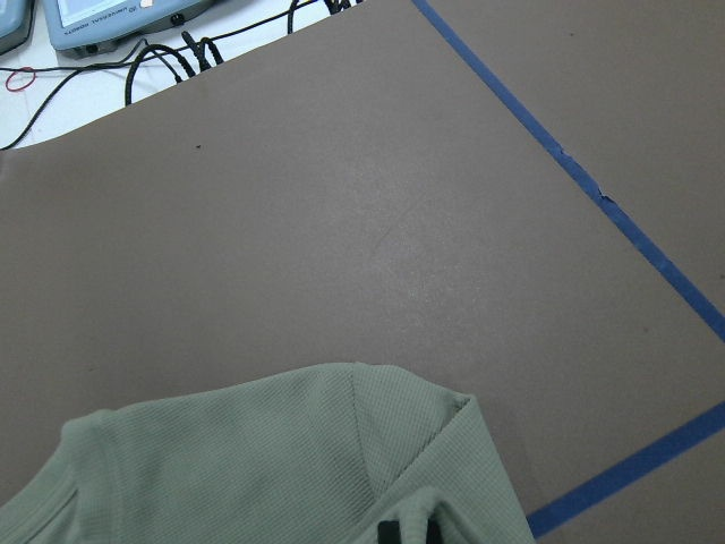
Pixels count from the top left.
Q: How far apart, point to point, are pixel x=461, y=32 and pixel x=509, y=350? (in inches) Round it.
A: Approximately 11 in.
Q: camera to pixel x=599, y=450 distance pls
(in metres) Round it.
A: Its depth is about 0.25 m.
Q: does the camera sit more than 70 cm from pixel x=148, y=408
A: nope
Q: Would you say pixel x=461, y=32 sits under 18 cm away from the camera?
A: nope
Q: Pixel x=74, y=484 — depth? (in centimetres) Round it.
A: About 28 cm.
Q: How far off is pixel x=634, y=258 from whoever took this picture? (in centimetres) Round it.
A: I'd estimate 30 cm.
